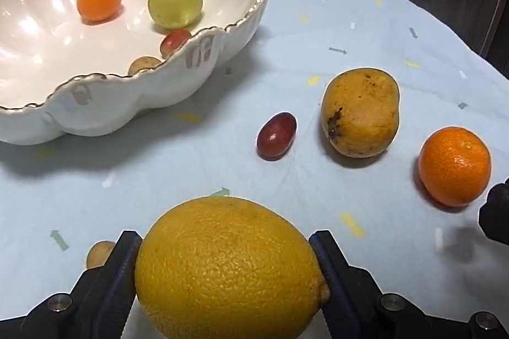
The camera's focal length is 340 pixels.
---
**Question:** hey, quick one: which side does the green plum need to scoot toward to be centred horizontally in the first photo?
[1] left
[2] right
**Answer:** 2

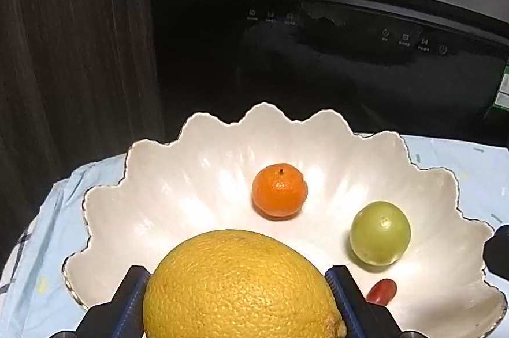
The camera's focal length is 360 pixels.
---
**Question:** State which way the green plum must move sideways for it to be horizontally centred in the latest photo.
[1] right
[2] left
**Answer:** 2

